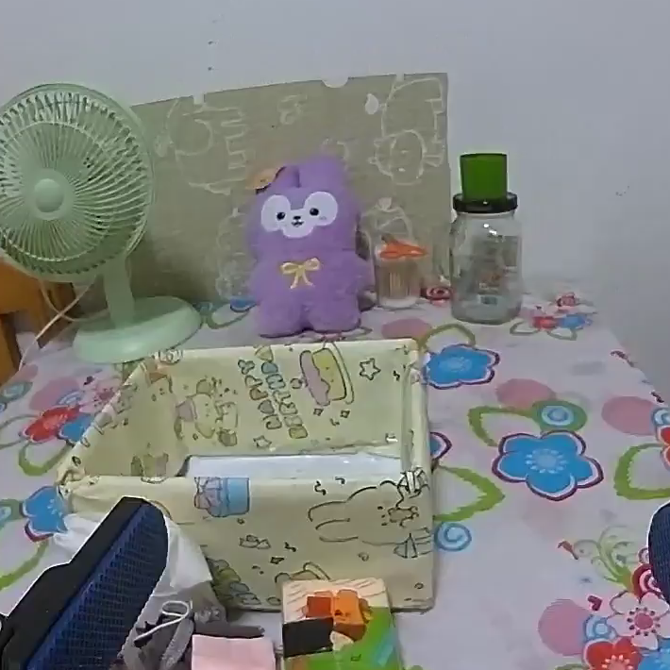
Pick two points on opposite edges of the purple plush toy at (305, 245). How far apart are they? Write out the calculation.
Real size: about 12.2 cm
Edge pixels: (251, 249), (356, 242)
Apparent size = sqrt((356 - 251)^2 + (249 - 242)^2) = 105 px
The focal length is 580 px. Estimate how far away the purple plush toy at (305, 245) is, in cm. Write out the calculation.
Depth = focal length * real size / apparent size = 580 * 12.2 / 105 = 67.4 cm
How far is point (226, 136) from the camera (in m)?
0.693
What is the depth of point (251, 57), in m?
0.653
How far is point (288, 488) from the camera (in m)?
0.254
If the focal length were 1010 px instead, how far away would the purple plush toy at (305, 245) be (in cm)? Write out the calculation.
Depth = focal length * real size / apparent size = 1010 * 12.2 / 105 = 117.4 cm
